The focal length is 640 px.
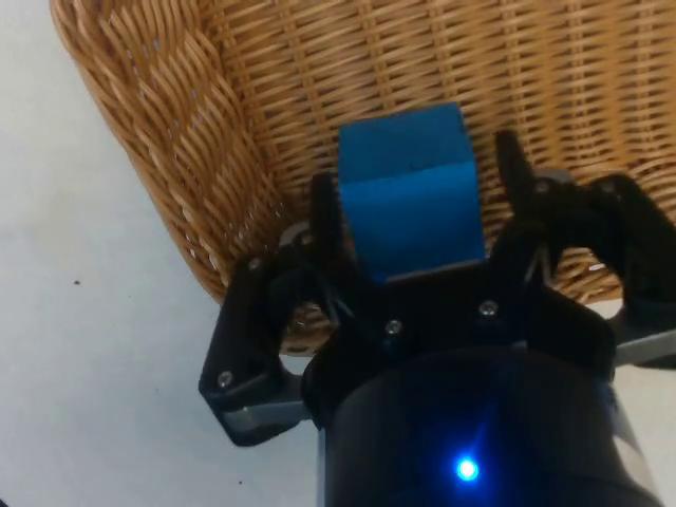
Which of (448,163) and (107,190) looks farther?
(107,190)

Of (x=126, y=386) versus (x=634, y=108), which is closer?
(x=634, y=108)

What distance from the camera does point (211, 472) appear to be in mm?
437

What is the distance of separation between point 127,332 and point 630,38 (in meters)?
0.288

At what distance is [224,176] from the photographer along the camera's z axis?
26.4 centimetres

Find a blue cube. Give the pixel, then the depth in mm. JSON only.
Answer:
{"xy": [409, 190], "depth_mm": 229}

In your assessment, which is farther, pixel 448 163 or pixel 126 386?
pixel 126 386

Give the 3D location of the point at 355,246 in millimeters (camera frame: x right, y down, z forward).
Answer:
(6, -7, 246)

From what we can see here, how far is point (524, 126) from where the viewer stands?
0.270 m

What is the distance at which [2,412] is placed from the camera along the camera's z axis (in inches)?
16.14

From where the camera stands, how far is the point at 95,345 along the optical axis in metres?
0.372

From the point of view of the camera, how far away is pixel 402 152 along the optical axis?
238 mm

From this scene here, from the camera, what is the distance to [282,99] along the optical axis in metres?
0.266

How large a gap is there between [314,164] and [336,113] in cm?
2.5

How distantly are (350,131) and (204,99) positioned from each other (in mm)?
59

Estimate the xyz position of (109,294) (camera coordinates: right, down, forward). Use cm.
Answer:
(-12.5, 1.6, 35.0)

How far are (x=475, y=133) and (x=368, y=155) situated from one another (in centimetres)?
5.7

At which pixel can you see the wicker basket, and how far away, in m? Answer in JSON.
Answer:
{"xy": [160, 127], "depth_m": 0.229}

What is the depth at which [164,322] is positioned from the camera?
0.360 m
